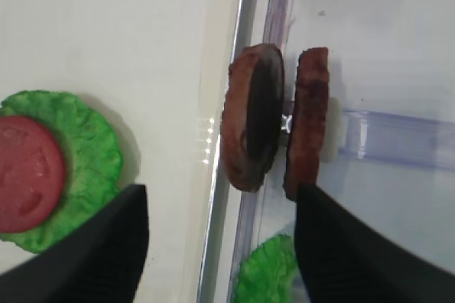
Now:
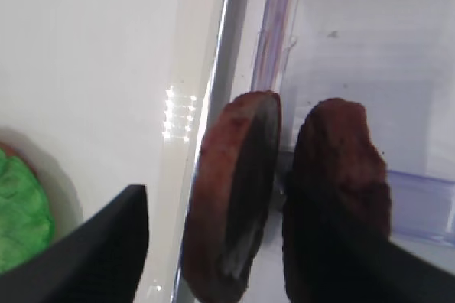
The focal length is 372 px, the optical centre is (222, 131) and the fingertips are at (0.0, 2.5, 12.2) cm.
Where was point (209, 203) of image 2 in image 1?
[235, 101]
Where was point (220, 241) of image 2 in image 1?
[243, 121]
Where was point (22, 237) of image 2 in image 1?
[100, 167]
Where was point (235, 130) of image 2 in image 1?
[250, 58]
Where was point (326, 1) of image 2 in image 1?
out of view
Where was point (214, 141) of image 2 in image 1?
[237, 65]
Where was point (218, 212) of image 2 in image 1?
[241, 105]
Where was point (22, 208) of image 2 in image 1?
[99, 146]
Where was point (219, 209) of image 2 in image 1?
[242, 103]
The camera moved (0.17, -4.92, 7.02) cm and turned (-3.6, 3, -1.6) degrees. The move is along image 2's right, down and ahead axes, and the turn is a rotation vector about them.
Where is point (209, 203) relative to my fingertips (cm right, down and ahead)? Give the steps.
In image 1: (235, 101)
Lens distortion: small
Without the rotation = (235, 101) rotated by (3.6, -3, 1.6) degrees = (217, 77)
Shift in y = 77 − 203 = -126 px
Pixels from centre = 77 − 131 = -54 px
Depth = (focal length × move down − pixels from centre × move ahead) ÷ shift = (372 × (-4.92) − (-54) × 7.02) ÷ (-126) = (-1830.24 − (-379.08)) ÷ (-126) = -1451.16 ÷ (-126) = 11.5 cm
Right of the camera = (x − centre x) × depth ÷ focal length = (209 − 222) × 11.5 ÷ 372 = -0.4 cm
Down from the camera = (y − centre y) × depth ÷ focal length = (203 − 131) × 11.5 ÷ 372 = 2.2 cm
From the fingertips = (right, down, depth) − fingertips = (-0.4, 2.2, 11.5) − (0.0, 2.5, 12.2) = (-0.4, -0.3, -0.7) cm
Between the fingers? yes
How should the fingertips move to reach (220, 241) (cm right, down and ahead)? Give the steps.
In image 1: (243, 121)
Lens distortion: small
Without the rotation = (243, 121) rotated by (3.6, -3, 1.6) degrees = (224, 98)
Shift in y = 98 − 241 = -143 px
Pixels from centre = 98 − 131 = -33 px
Depth = (focal length × move down − pixels from centre × move ahead) ÷ shift = (372 × (-4.92) − (-33) × 7.02) ÷ (-143) = (-1830.24 − (-231.66)) ÷ (-143) = -1598.58 ÷ (-143) = 11.2 cm
Right of the camera = (x − centre x) × depth ÷ focal length = (220 − 222) × 11.2 ÷ 372 = -0.1 cm
Down from the camera = (y − centre y) × depth ÷ focal length = (241 − 131) × 11.2 ÷ 372 = 3.3 cm
From the fingertips = (right, down, depth) − fingertips = (-0.1, 3.3, 11.2) − (0.0, 2.5, 12.2) = (-0.1, 0.8, -1.0) cm
Between the fingers? yes
